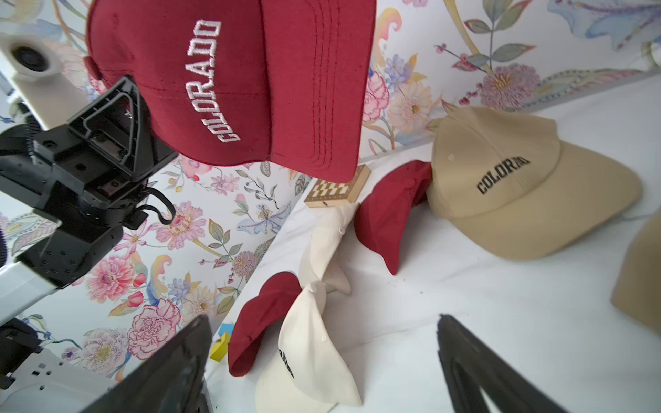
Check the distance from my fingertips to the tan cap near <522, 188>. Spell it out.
Thirty-three centimetres

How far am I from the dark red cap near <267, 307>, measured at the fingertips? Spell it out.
Forty-two centimetres

